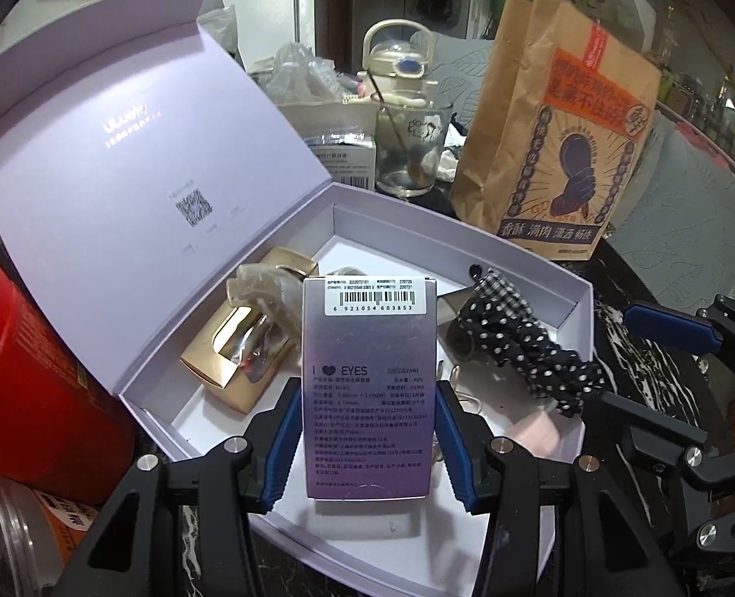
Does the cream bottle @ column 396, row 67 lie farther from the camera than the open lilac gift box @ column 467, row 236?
yes
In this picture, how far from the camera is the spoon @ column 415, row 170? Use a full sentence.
The distance between the lens and the spoon @ column 415, row 170 is 33.3 cm.
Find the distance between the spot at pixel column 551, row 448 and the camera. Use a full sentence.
The range from the camera to the spot at pixel column 551, row 448 is 11.9 cm.
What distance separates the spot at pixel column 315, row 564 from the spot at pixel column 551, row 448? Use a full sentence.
The spot at pixel column 315, row 564 and the spot at pixel column 551, row 448 are 12.1 cm apart.
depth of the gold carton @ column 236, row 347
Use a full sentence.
Looking through the camera, the gold carton @ column 236, row 347 is about 15.8 cm away.
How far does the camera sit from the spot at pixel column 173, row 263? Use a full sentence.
Looking through the camera, the spot at pixel column 173, row 263 is about 15.1 cm away.
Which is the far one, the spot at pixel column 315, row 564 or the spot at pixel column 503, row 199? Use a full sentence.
Of the spot at pixel column 315, row 564 and the spot at pixel column 503, row 199, the camera is farther from the spot at pixel column 503, row 199.
